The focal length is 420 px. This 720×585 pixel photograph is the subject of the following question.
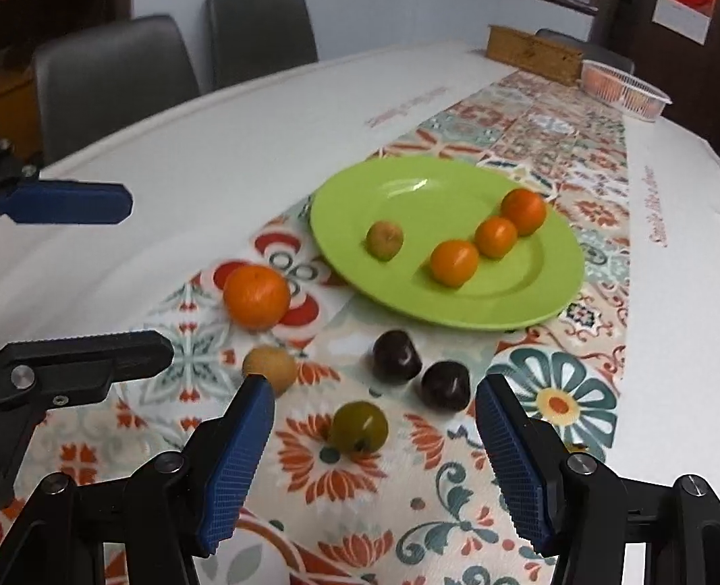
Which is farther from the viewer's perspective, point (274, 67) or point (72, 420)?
point (274, 67)

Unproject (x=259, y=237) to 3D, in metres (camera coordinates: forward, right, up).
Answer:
(0.314, -0.078, 0.042)

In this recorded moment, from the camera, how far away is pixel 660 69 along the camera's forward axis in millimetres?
1617

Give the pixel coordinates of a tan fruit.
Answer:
[268,368]

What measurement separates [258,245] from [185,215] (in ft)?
0.262

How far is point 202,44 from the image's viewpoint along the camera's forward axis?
3.109 ft

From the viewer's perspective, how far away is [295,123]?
484 mm

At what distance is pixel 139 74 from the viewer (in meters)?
0.730

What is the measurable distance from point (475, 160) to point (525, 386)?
1.001 ft

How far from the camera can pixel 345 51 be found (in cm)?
148.3

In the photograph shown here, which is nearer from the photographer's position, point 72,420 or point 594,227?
point 72,420

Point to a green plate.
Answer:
[408, 204]

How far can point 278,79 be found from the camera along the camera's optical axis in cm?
61.6

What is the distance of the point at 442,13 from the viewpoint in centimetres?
172.3

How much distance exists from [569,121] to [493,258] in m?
0.516

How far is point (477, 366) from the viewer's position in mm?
244

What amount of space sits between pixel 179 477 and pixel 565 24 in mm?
2137

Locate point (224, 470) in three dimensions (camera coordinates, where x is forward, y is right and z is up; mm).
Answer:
(81, -30, -39)

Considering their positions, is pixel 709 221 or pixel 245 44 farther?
pixel 245 44
